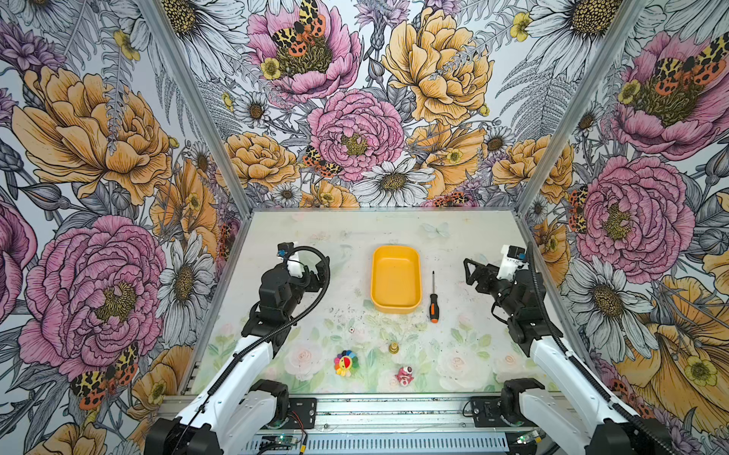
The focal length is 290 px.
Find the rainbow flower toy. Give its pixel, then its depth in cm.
(346, 363), 82.3 cm
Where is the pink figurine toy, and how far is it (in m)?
(404, 377), 0.774 m
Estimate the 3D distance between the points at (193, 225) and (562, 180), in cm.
125.0
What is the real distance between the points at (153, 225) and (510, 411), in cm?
99.8
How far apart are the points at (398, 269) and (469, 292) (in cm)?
25.7
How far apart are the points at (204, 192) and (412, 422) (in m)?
0.948
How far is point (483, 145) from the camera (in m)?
1.046
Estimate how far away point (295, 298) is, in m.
0.684
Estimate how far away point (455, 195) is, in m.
1.238
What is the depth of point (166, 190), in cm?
79.0
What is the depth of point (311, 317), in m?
0.928
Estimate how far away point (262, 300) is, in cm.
60.8
